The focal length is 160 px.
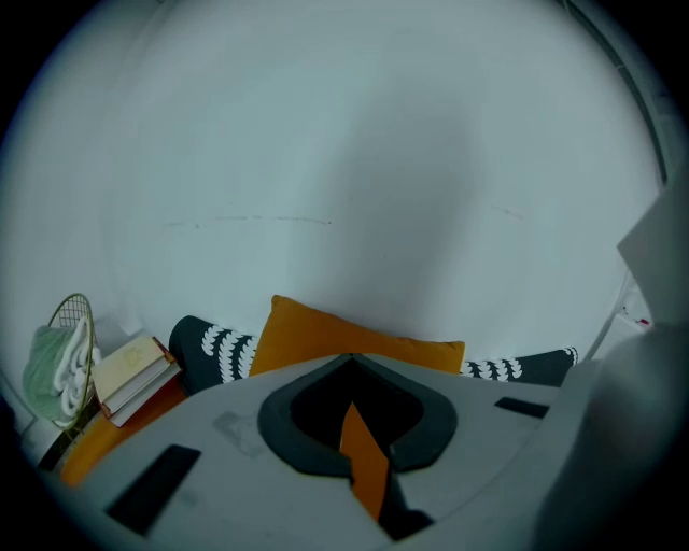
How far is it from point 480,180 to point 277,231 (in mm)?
377

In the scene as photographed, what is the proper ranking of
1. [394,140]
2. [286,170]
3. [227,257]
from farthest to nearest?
[227,257], [286,170], [394,140]

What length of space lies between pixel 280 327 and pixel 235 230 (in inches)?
8.40

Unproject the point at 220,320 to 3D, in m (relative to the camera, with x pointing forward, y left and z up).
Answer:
(0.372, 0.341, -0.120)

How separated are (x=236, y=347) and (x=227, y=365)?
0.194ft

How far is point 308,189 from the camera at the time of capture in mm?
250

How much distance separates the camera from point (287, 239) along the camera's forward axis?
0.926ft

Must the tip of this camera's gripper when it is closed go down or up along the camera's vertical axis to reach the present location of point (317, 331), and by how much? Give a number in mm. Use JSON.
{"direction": "down", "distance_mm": 40}

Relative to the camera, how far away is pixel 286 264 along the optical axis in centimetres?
29.8

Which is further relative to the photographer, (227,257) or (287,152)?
(227,257)

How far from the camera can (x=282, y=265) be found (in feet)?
0.983

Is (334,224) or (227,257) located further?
(227,257)

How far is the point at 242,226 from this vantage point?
0.282m

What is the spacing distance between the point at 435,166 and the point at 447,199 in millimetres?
59

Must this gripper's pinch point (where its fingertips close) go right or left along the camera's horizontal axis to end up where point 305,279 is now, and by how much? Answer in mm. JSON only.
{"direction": "left", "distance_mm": 84}

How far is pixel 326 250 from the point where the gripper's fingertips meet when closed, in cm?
20.2

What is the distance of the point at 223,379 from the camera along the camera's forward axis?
327 mm

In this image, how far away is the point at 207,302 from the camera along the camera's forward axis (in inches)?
14.10

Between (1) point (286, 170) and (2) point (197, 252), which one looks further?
(2) point (197, 252)

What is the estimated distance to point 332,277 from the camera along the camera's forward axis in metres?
0.297

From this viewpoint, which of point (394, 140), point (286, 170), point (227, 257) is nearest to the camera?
point (394, 140)

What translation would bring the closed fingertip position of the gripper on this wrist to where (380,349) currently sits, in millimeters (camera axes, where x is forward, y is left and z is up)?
(132, -48, -63)

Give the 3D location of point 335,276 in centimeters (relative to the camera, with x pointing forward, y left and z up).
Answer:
(29.5, 1.8, 0.0)

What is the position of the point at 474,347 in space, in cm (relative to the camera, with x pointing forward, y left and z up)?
(32.0, -31.7, -17.5)

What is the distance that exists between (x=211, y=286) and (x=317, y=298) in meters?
0.280

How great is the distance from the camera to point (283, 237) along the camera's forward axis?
0.281m

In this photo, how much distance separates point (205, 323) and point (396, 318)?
1.686 ft
